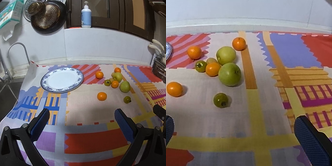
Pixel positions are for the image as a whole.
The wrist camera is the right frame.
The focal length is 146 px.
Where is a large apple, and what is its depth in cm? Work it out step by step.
Location: (229, 74)
Edges: (229, 62), (229, 86)
Size in the image = 86 − 62 = 24 px
Actual size ≈ 5.0 cm
Depth = focal length × actual size / size in the image = 146 × 5.0 / 24 = 30.4 cm
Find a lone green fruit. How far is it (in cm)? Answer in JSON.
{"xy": [220, 100], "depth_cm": 26.2}
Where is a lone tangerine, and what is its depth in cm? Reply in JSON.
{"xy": [174, 89], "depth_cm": 27.8}
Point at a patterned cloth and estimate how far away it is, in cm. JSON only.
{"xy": [256, 142], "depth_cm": 21.7}
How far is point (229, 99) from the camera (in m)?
0.290
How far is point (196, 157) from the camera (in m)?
0.194
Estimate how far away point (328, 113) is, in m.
0.254
